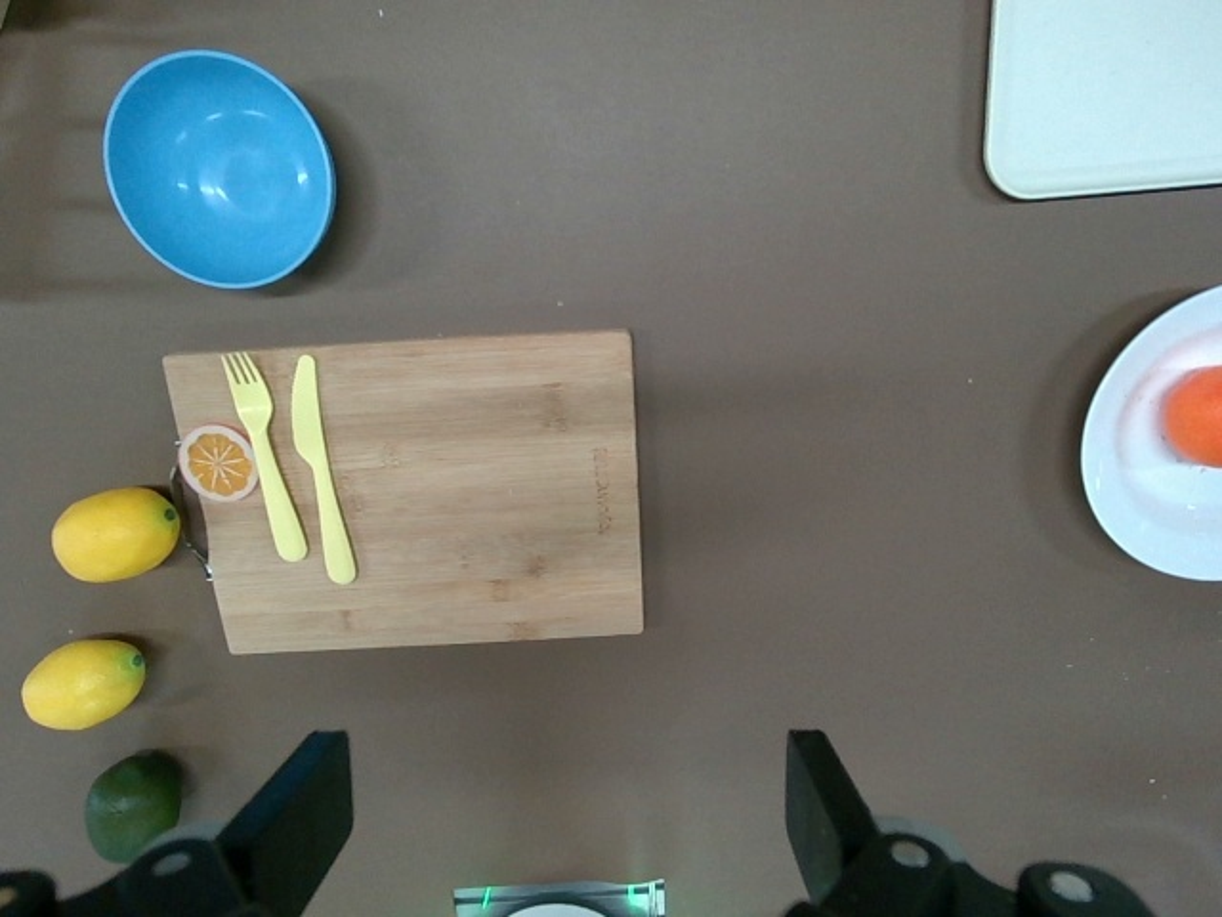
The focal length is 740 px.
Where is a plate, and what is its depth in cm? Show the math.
Location: (1144, 488)
Edges: (1150, 323), (1150, 566)
Size in the image = 566 − 323 = 243 px
Physical size ≈ 19.0 cm
Distance = focal length × physical size / size in the image = 740 × 19.0 / 243 = 57.9 cm
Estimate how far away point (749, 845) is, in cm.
66.3
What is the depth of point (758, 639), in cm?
60.3
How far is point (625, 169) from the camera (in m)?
0.498
